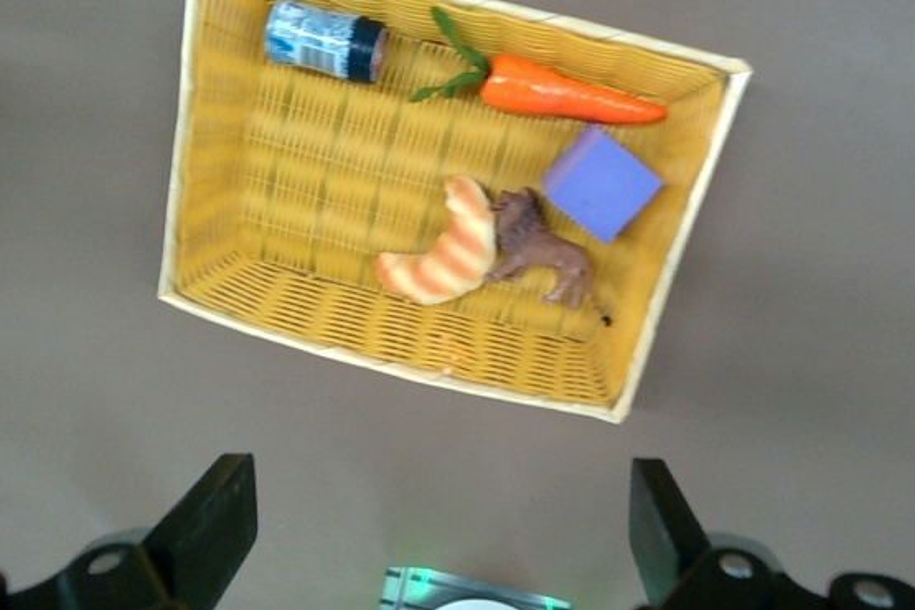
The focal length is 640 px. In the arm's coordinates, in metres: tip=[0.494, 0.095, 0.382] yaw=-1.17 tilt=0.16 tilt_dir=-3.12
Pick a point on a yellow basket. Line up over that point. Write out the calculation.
Yellow basket: pixel (310, 172)
Spot straight below the gripper: (499, 199)
Gap right in the picture ≈ -0.158 m
Gap up in the picture ≈ 0.018 m
Picture right, in the arm's axes = (cos(yaw), sin(yaw)) = (cos(-1.17), sin(-1.17)) = (0.390, -0.921)
Picture up, in the arm's axes = (-sin(yaw), cos(yaw)) = (0.921, 0.390)
Move = gap right · picture right + gap up · picture up = -0.158 · (0.390, -0.921) + 0.018 · (0.921, 0.390) = (-0.045, 0.153) m
Goal = tip + move = (0.494, 0.095) + (-0.045, 0.153) = (0.449, 0.248) m
Length of the move = √((-0.045)² + 0.153²) = 0.159 m
Lined up before the move (within 0.02 m)? 0.159 ≥ 0.02, so no
